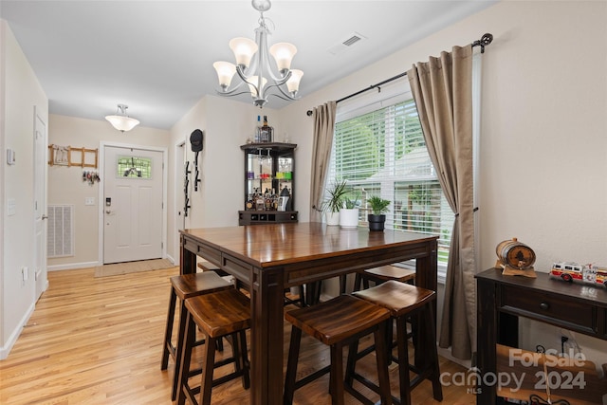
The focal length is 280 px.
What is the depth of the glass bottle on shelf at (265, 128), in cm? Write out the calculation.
Edge pixels: (265, 115), (265, 142)
True size ≈ 37.3 cm
Size in the image = 142 − 115 = 27 px
Depth = focal length × true size / size in the image = 280 × 37.3 / 27 = 386.8 cm
